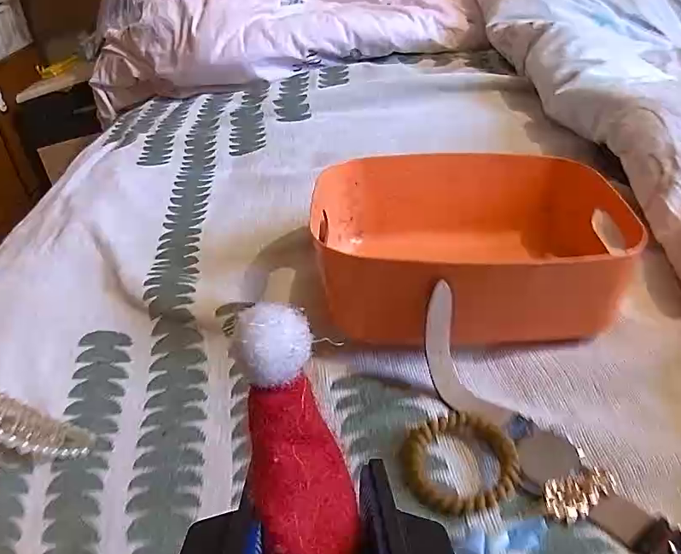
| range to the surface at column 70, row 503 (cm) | 25.3 |
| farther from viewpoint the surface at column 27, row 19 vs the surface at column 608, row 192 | surface at column 27, row 19 |
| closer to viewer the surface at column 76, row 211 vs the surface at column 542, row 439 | surface at column 542, row 439 |
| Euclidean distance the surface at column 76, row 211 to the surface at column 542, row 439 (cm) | 50.8 |
